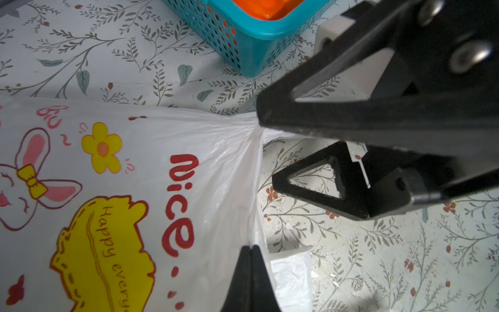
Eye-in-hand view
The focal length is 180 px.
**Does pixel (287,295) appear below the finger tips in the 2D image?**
yes

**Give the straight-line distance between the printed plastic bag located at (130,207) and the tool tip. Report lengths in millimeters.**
138 millimeters

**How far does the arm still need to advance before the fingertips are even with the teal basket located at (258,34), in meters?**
0.093 meters

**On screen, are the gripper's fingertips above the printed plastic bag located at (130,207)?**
no

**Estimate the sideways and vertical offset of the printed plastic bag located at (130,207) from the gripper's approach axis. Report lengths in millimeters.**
115 millimeters to the left; 31 millimeters down

